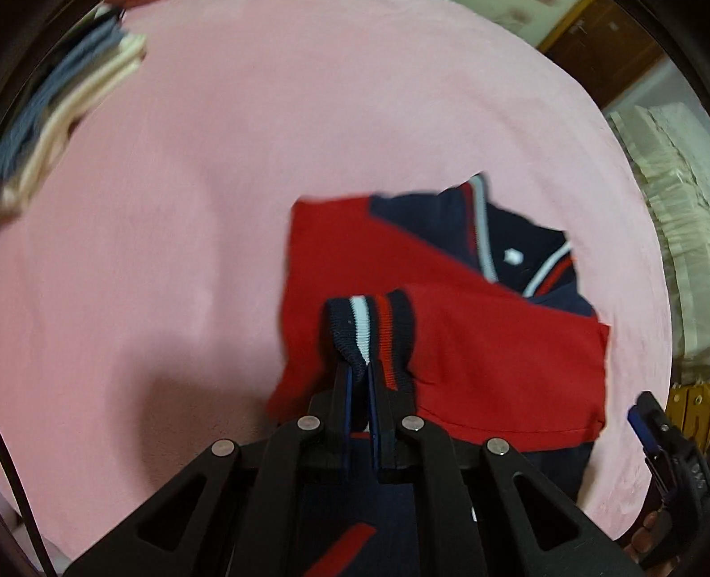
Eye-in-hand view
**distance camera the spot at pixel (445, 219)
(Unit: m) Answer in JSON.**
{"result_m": 0.175}

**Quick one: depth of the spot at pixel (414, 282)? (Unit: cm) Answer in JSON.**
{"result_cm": 15.3}

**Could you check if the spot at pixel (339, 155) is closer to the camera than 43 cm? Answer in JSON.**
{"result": true}

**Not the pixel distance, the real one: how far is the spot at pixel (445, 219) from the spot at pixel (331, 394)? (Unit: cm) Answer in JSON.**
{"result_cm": 13.6}

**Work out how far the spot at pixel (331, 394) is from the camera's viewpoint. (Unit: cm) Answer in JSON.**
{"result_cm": 9.1}

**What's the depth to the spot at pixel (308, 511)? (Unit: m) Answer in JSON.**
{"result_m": 0.104}

